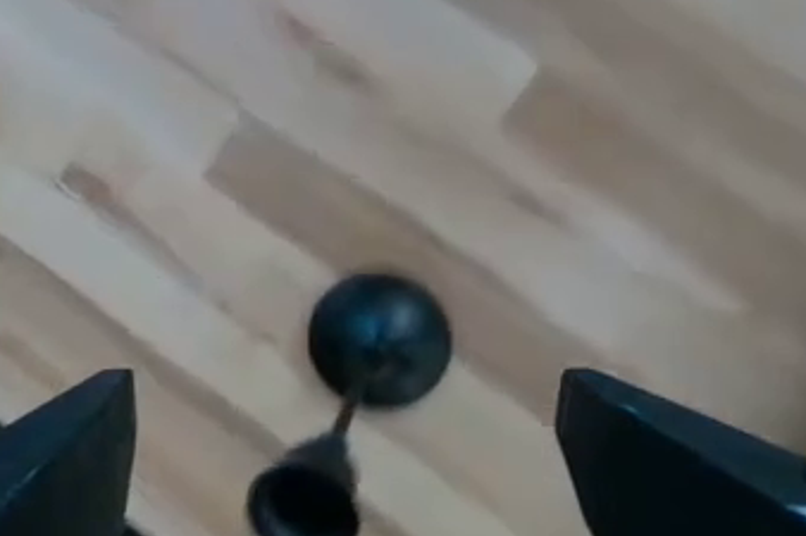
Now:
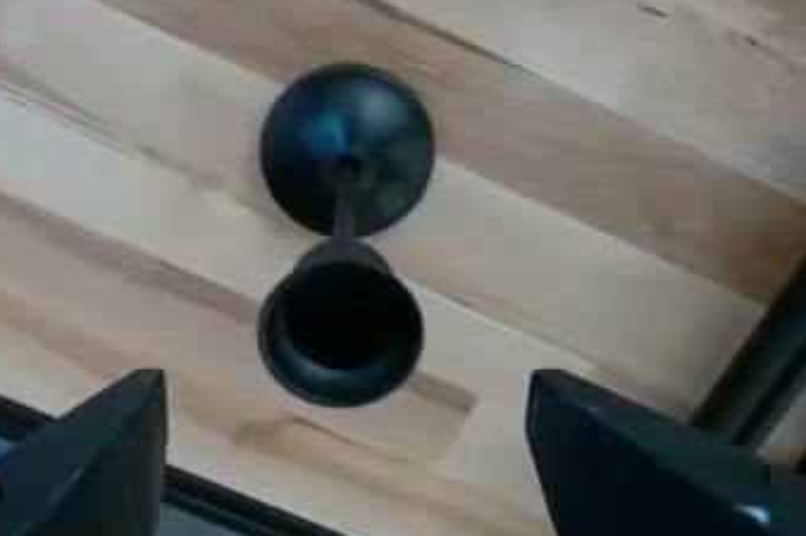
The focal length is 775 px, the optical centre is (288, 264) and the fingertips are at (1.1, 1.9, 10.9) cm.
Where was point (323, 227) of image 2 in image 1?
[343, 396]
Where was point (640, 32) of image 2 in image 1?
[634, 295]
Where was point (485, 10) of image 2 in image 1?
[510, 253]
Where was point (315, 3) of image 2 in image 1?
[377, 221]
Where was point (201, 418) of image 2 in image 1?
[212, 528]
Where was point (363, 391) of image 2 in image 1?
out of view
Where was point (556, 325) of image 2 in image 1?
[527, 521]
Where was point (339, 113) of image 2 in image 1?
[376, 314]
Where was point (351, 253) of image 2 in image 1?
[325, 458]
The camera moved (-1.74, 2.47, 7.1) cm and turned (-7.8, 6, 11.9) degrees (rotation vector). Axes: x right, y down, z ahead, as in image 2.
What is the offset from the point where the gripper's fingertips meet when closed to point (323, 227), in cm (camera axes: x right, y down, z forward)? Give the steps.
Match in image 1: (343, 396)
Lens distortion: small
Corrected for the turn = (343, 396) rotated by (7.8, -6, -11.9) degrees = (277, 284)
Disparity in y = 284 - 227 = 57 px
Pixels from centre = 284 - 264 = 20 px
Depth = (focal length * move down - pixels from centre * move ahead) / disparity = (775 * 2.47 - 20 * 7.1) / 57 = (1914.25 - 142) / 57 = 1772.25 / 57 = 31.1 cm
Right of the camera = (x - centre x) * depth / focal length = (323 - 288) * 31.1 / 775 = 1.4 cm
Down from the camera = (y - centre y) * depth / focal length = (227 - 264) * 31.1 / 775 = -1.5 cm
Offset = (right, down, depth) - fingertips = (1.4, -1.5, 31.1) - (1.1, 1.9, 10.9) = (0.3, -3.4, 20.2) cm
Is that point where the fingertips would close? no
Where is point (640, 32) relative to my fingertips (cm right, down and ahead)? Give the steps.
Match in image 1: (634, 295)
Lens distortion: small
Corrected for the turn = (634, 295) rotated by (7.8, -6, -11.9) degrees = (532, 129)
Disparity in x = 532 - 640 = -108 px
Pixels from centre = 532 - 288 = 244 px
Depth = (focal length * move right - pixels from centre * move ahead) / disparity = (775 * (-1.74) - 244 * 7.1) / (-108) = (-1348.5 - 1732.4) / (-108) = -3080.9 / (-108) = 28.5 cm
Right of the camera = (x - centre x) * depth / focal length = (640 - 288) * 28.5 / 775 = 12.9 cm
Down from the camera = (y - centre y) * depth / focal length = (32 - 264) * 28.5 / 775 = -8.5 cm
Offset = (right, down, depth) - fingertips = (12.9, -8.5, 28.5) - (1.1, 1.9, 10.9) = (11.8, -10.4, 17.6) cm
Is that point where the fingertips would close? no
